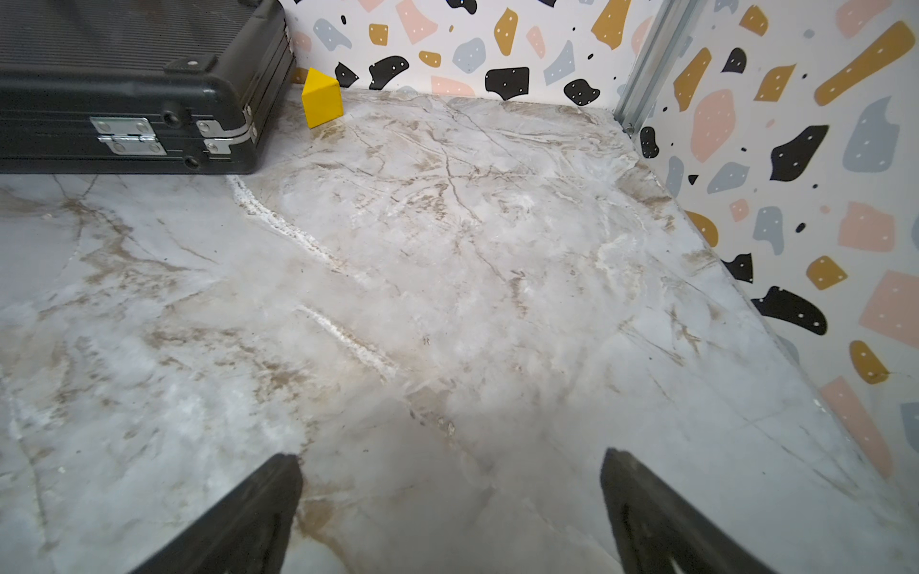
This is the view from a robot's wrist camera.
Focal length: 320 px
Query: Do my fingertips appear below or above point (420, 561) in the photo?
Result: above
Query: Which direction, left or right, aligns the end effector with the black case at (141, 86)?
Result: left
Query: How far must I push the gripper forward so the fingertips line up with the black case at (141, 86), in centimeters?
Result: 16.4
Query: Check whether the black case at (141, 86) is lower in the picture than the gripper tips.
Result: no
